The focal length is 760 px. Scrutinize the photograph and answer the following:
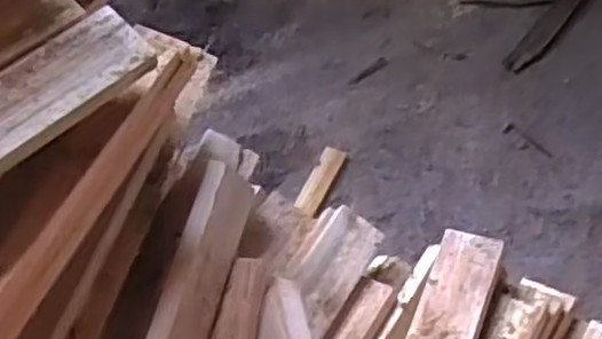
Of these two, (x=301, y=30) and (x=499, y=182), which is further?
(x=301, y=30)

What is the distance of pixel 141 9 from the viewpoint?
2.206 meters

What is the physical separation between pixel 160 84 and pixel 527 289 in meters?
0.358

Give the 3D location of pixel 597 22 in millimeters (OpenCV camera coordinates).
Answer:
(818, -405, 2073)

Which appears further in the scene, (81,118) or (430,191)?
(430,191)

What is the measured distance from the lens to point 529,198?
1717mm

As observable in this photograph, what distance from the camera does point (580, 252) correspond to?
1648mm

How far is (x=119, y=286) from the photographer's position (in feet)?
1.962

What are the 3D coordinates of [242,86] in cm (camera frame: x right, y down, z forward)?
(-15.5, -21.8, 200.2)

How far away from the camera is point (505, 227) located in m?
1.688

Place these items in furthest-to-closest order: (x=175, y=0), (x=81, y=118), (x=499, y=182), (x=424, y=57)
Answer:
(x=175, y=0) → (x=424, y=57) → (x=499, y=182) → (x=81, y=118)

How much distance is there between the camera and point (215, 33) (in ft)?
7.026

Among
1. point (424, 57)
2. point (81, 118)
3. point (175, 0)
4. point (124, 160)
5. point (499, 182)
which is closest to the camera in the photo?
point (81, 118)

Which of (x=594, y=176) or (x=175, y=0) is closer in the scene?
(x=594, y=176)

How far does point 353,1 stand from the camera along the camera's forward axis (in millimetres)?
2151

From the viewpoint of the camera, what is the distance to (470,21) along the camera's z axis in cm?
206.9

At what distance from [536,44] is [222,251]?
1593 millimetres

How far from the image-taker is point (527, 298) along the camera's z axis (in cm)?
65.4

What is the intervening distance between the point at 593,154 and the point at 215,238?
4.615 ft

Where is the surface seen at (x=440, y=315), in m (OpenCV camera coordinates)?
(0.114, 0.119, 0.615)

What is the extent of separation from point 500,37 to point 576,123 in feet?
1.079

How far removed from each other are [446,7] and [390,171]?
0.576 metres

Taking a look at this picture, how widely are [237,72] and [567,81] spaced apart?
2.813 feet
